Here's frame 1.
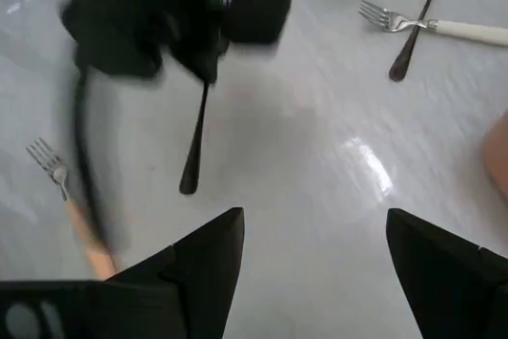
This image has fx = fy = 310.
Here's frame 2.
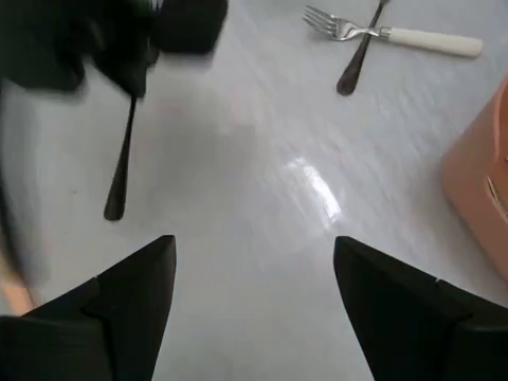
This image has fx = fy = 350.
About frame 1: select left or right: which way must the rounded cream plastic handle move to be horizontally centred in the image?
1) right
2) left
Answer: 2
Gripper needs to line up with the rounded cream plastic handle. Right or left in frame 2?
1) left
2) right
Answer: 2
